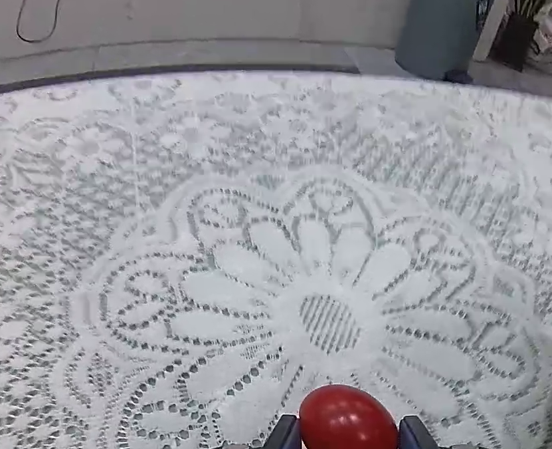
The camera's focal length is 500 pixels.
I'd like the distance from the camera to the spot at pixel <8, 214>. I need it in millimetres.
Approximately 273 mm.
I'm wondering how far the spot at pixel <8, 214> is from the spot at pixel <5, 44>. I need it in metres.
I get 1.397 m.
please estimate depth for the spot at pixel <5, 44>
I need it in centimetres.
Approximately 133.3 cm.
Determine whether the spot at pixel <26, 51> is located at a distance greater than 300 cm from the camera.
No
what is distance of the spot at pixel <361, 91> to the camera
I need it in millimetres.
About 436 mm.
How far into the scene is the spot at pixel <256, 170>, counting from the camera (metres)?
0.324 m or so.
